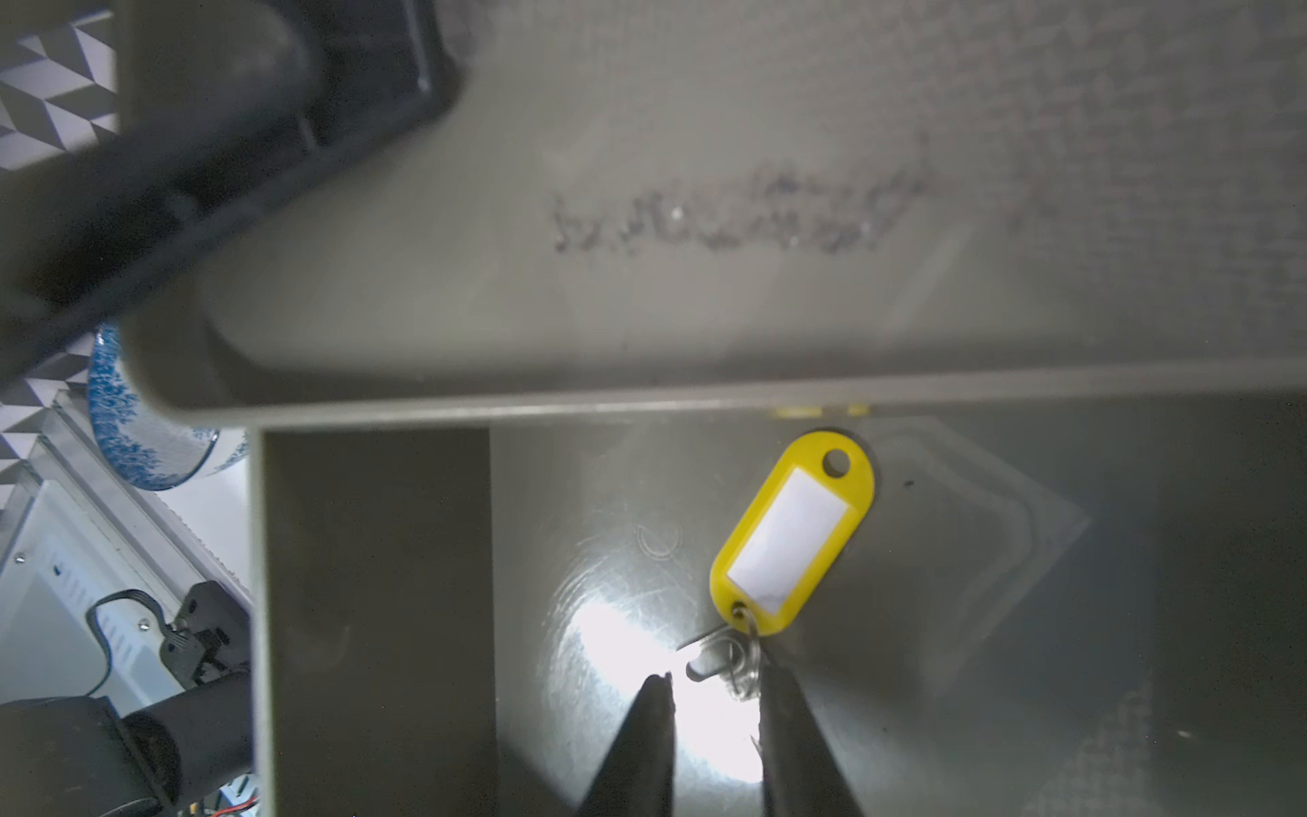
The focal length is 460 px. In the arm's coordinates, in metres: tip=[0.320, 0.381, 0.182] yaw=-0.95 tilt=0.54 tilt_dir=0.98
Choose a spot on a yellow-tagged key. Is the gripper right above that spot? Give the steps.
Yellow-tagged key: at (810, 506)
Where the gripper would land: (703, 634)
Gap right in the picture ~ 0.026 m
Gap up in the picture ~ 0.033 m
Picture right, in the arm's axes = (cos(yaw), sin(yaw)) = (cos(-0.95), sin(-0.95)) = (0.582, -0.813)
Picture up, in the arm's axes = (-sin(yaw), cos(yaw)) = (0.813, 0.582)
Move = gap right * picture right + gap up * picture up = 0.026 * (0.582, -0.813) + 0.033 * (0.813, 0.582) = (0.042, -0.002) m
Target = tip + move = (0.320, 0.381) + (0.042, -0.002) = (0.362, 0.379) m
Length of the move = sqrt(0.042**2 + (-0.002)**2) = 0.042 m
Lined up (within 0.02 m)? 0.042 >= 0.02, so no
